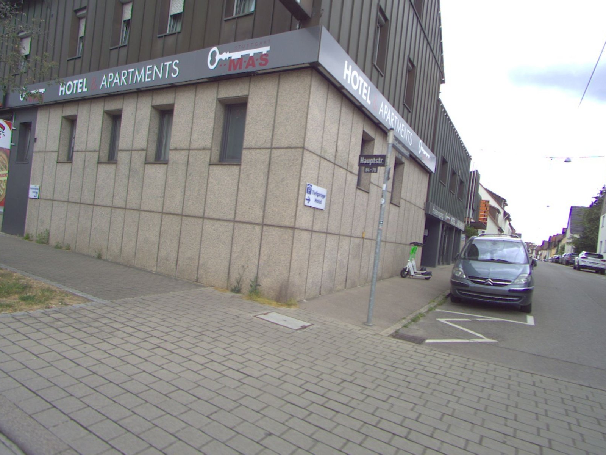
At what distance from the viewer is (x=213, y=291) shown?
24.0 feet

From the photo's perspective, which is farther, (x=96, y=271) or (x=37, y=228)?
(x=37, y=228)

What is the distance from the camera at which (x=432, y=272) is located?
612 inches

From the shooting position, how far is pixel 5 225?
12.8m

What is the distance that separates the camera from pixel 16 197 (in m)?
12.5

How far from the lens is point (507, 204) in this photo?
2568 inches

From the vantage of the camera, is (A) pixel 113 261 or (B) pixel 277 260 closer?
(B) pixel 277 260

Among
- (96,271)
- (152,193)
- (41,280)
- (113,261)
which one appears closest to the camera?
(41,280)

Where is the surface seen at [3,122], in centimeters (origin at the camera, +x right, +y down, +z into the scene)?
(-967, -325, 1212)

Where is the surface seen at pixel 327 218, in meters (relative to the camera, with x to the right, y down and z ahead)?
(0.52, -0.18, 7.81)

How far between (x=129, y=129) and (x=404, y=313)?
787 centimetres

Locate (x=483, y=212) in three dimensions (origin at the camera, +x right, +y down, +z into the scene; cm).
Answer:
(2202, -177, 4587)

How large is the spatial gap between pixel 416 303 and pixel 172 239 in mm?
5812

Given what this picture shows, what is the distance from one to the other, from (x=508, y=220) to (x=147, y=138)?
262ft

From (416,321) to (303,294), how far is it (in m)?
2.20

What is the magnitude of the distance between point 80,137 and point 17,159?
4000mm

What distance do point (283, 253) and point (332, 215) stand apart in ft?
5.41

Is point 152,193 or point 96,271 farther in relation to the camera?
point 152,193

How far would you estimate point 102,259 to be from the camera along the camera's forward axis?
9.76 meters

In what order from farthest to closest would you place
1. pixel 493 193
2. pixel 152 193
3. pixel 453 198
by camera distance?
pixel 493 193
pixel 453 198
pixel 152 193

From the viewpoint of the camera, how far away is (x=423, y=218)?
14962 mm

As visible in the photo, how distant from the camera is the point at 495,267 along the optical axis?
8.81 metres

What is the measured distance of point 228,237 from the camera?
7.58 meters
